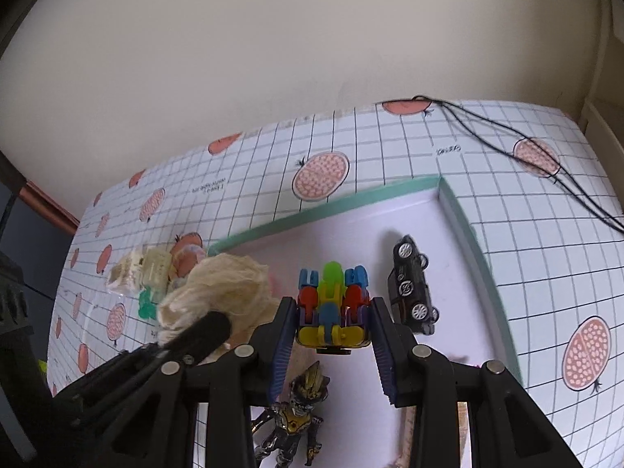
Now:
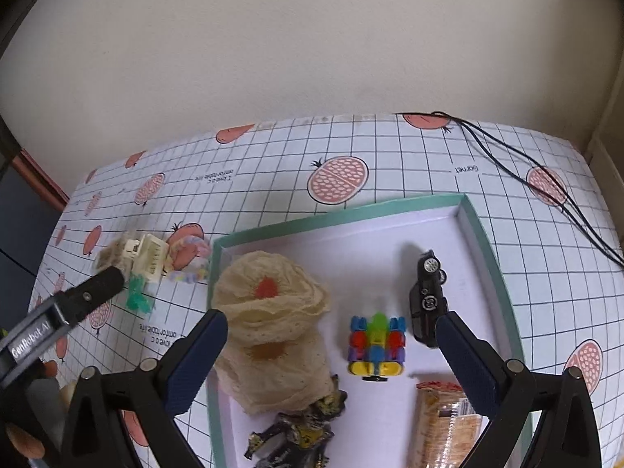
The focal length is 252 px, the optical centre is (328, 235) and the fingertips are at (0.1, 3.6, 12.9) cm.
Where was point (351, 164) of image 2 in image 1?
[332, 159]
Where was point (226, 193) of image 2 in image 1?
[220, 201]
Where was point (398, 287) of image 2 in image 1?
[378, 275]
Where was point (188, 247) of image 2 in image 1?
[189, 255]
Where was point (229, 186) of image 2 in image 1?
[222, 195]
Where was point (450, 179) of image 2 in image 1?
[431, 162]
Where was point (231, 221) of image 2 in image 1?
[225, 227]
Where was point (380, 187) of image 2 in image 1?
[361, 178]
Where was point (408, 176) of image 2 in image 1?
[388, 164]
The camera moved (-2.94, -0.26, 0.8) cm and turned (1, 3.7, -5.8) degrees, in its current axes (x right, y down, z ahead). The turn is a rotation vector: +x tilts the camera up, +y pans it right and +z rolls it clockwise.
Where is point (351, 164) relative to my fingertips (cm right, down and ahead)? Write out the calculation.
Same point in image 1: (332, 159)
Lens distortion: small
Corrected for the turn = (332, 159) rotated by (-1, -3.7, 5.8) degrees = (323, 164)
Shift in x = 323 - 351 = -28 px
Pixels from centre = 323 - 328 = -5 px
Depth = (focal length × move right - pixels from centre × move ahead) / shift = (252 × (-2.94) - (-5) × 0.8) / (-28) = (-740.88 - (-4)) / (-28) = -736.88 / (-28) = 26.3 cm
Right of the camera ≈ 2.5 cm
Down from the camera ≈ -7.7 cm
From the fingertips = (right, down, depth) - fingertips = (2.5, -7.7, 26.3) - (0.1, 3.6, 12.9) = (2.4, -11.3, 13.4) cm
Is that point where the fingertips would close? no
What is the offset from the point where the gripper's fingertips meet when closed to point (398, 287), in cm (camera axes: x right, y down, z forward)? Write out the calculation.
Same point in image 1: (378, 275)
Lens distortion: small
Corrected for the turn = (378, 275) rotated by (-1, -3.7, 5.8) degrees = (357, 283)
Shift in x = 357 - 398 = -41 px
Pixels from centre = 357 - 328 = 29 px
Depth = (focal length × move right - pixels from centre × move ahead) / shift = (252 × (-2.94) - 29 × 0.8) / (-41) = (-740.88 - 23.2) / (-41) = -764.08 / (-41) = 18.6 cm
Right of the camera ≈ 5.4 cm
Down from the camera ≈ 4.0 cm
From the fingertips = (right, down, depth) - fingertips = (5.4, 4.0, 18.6) - (0.1, 3.6, 12.9) = (5.3, 0.4, 5.7) cm
Is that point where the fingertips would close? no
